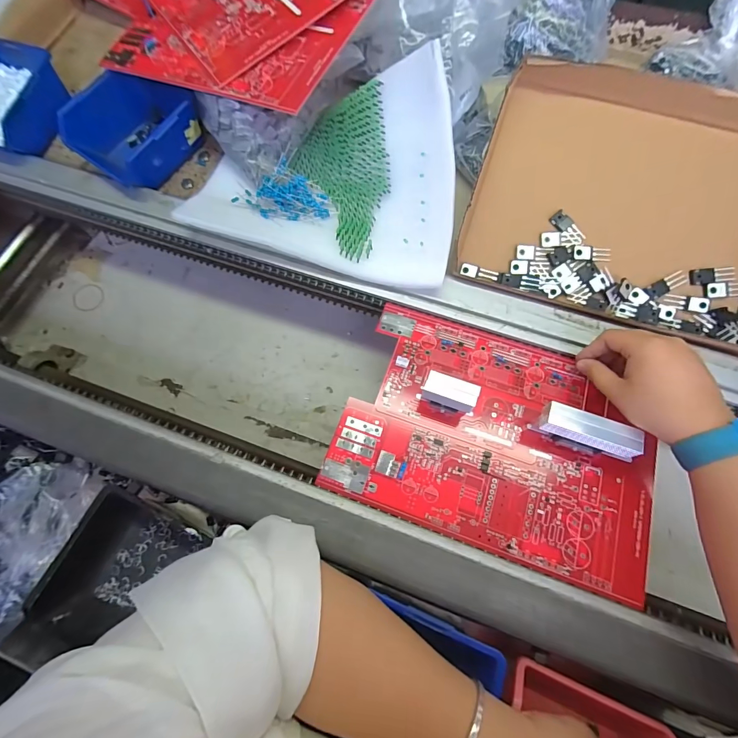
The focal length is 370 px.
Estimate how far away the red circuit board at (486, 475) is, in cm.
33.1
